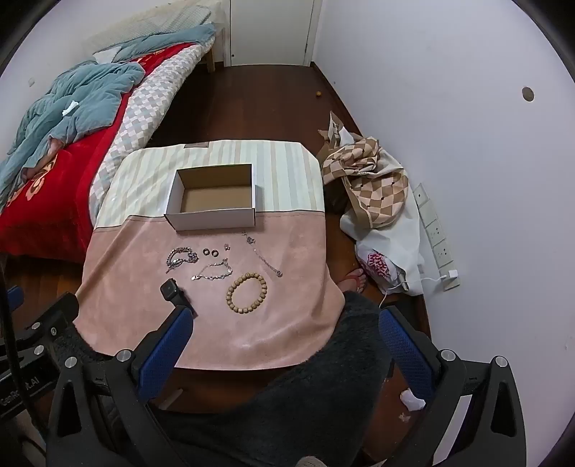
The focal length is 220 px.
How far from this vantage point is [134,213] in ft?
1.402

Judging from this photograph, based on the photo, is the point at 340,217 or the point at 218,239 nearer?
the point at 218,239

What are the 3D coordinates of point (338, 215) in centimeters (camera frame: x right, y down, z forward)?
(24.9, -13.3, 102.3)

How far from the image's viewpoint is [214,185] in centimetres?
49.1

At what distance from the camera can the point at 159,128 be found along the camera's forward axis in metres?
1.216

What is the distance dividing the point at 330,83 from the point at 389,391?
2.216m

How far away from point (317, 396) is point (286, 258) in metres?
0.267

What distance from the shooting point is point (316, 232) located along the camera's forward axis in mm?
475

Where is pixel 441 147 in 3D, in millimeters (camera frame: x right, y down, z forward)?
(581, -363, 620)

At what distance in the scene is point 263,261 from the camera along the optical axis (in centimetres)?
43.5

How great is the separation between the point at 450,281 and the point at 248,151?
823 millimetres

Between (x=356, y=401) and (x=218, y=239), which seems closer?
(x=356, y=401)

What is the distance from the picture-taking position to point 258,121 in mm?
1306

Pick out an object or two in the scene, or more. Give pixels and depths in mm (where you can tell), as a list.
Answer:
- black smartwatch (173, 291): 342 mm
- empty white cardboard box (216, 219): 422 mm
- cloth-covered table (295, 305): 400 mm
- chunky silver chain (182, 258)
- thin necklace (262, 255)
- wooden bead bracelet (247, 293)

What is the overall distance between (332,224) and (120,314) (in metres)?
0.895

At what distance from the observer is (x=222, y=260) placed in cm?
42.3

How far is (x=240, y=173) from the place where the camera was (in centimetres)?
47.0

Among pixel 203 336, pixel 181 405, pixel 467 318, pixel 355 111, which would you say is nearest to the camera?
pixel 203 336
